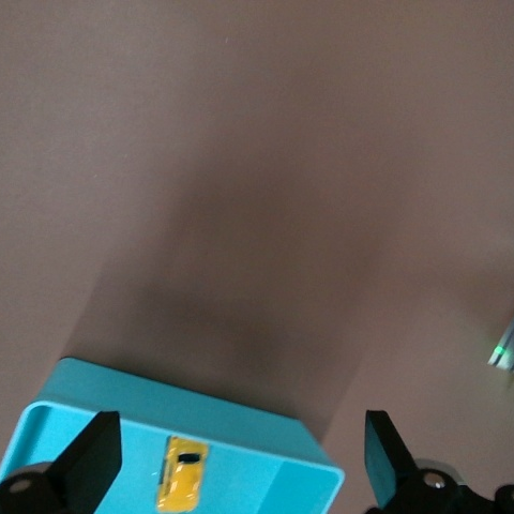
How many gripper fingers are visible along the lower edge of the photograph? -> Two gripper fingers.
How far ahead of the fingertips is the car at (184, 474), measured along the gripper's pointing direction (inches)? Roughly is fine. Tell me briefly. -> Roughly 11 inches ahead of the tips.
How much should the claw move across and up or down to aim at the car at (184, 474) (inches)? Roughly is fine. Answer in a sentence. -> Adjust 3 inches to the left and 8 inches down.
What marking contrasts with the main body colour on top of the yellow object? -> A dark, window-like patch stands out against its yellow body.
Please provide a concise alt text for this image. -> A robot gripper is positioned above a brown surface, near a blue bin that holds a small yellow toy.
